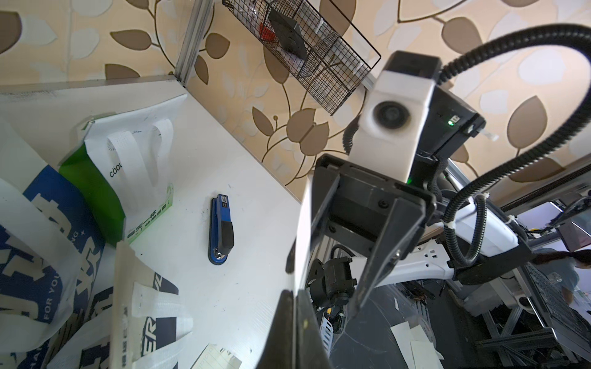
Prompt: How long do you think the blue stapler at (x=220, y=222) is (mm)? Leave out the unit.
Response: 152

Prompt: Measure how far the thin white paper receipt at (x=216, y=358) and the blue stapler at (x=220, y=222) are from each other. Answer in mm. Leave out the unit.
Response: 230

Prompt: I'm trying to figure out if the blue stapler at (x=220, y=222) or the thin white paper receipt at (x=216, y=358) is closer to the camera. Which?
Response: thin white paper receipt

